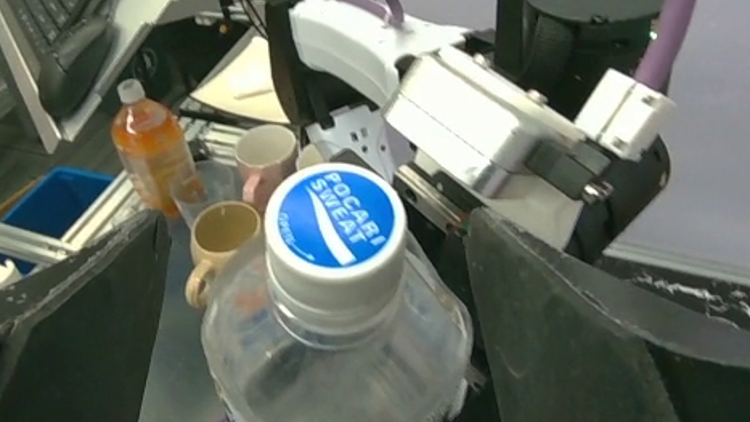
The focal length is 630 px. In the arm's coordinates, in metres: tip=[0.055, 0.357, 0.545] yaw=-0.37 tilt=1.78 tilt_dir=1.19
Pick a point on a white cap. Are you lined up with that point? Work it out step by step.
White cap: at (336, 217)
Going straight down, the gripper lands at: (312, 217)
Offset right in the image ≈ 0.007 m
Offset up in the image ≈ -0.015 m
Image right, in the arm's axes = (cos(yaw), sin(yaw)) = (cos(-0.37), sin(-0.37)) = (0.932, -0.362)
Image up, in the arm's axes = (-sin(yaw), cos(yaw)) = (0.362, 0.932)
Move = offset right × image right + offset up × image up = 0.007 × (0.932, -0.362) + (-0.015) × (0.362, 0.932) = (0.001, -0.017) m
New position = tip + move = (0.055, 0.357) + (0.001, -0.017) = (0.056, 0.340) m
Distance to move = √(0.001² + (-0.017)²) = 0.017 m
Lined up (within 0.02 m)? 0.017 < 0.02, so yes
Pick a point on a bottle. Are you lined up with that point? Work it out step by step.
Bottle: at (336, 336)
Going straight down, the gripper lands at: (312, 217)
Offset right in the image ≈ 0.004 m
Offset up in the image ≈ -0.025 m
Image right, in the arm's axes = (cos(yaw), sin(yaw)) = (cos(-0.37), sin(-0.37)) = (0.932, -0.362)
Image up, in the arm's axes = (-sin(yaw), cos(yaw)) = (0.362, 0.932)
Move = offset right × image right + offset up × image up = 0.004 × (0.932, -0.362) + (-0.025) × (0.362, 0.932) = (-0.005, -0.025) m
New position = tip + move = (0.055, 0.357) + (-0.005, -0.025) = (0.050, 0.332) m
Distance to move = √((-0.005)² + (-0.025)²) = 0.025 m
Lined up (within 0.02 m)? 0.025 ≥ 0.02, so no
